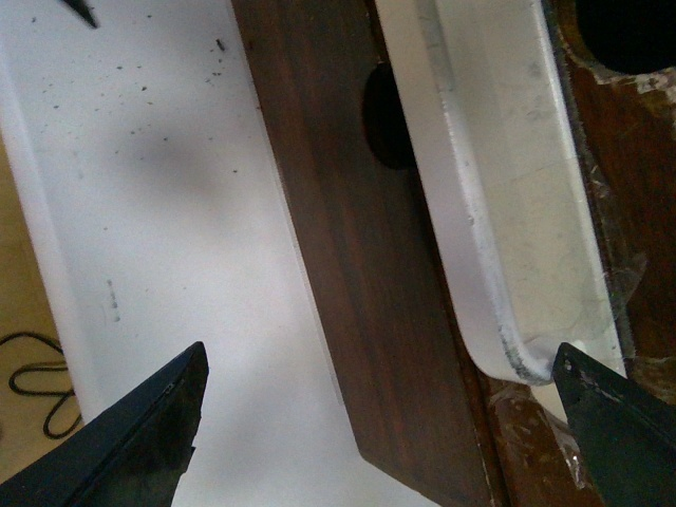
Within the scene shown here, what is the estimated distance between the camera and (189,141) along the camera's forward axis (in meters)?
0.23

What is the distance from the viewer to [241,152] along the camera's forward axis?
245 mm

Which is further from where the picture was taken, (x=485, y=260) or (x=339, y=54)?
(x=339, y=54)

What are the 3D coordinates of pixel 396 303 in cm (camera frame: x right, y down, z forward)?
(2.5, 1.9, 17.9)

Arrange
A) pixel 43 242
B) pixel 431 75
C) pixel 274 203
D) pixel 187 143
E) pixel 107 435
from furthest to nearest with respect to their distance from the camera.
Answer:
pixel 274 203
pixel 187 143
pixel 43 242
pixel 431 75
pixel 107 435

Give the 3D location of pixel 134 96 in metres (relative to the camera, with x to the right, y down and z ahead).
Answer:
(-0.107, -0.085, 0.219)

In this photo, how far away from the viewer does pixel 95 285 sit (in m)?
0.20

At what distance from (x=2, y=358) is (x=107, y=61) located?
0.81 metres

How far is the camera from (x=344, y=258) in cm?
20.6

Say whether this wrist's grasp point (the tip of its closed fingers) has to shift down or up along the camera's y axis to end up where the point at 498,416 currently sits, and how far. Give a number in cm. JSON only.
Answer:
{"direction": "down", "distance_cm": 3.5}

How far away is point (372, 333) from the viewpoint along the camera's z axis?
0.20 m

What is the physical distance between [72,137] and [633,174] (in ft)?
0.75

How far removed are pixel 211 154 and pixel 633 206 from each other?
0.663 ft

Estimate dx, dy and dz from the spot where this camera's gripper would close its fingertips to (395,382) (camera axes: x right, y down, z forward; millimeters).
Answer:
(19, 36, 96)

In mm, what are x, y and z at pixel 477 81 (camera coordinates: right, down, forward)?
(34, -43, 101)

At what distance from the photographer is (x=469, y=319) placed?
0.10 metres

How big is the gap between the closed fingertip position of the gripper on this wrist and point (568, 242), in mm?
58

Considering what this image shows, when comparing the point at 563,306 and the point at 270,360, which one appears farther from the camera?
the point at 270,360

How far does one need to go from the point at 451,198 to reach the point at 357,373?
152mm

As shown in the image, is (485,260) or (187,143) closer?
(485,260)

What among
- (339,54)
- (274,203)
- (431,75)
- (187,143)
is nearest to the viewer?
(431,75)

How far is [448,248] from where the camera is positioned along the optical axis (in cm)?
10.4

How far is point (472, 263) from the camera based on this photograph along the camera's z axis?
0.10 m

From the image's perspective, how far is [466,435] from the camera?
0.534 ft

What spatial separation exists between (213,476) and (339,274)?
0.13 m

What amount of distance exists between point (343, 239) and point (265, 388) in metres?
0.10

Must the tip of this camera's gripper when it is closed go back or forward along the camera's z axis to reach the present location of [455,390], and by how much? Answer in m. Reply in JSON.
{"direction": "forward", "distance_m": 0.061}
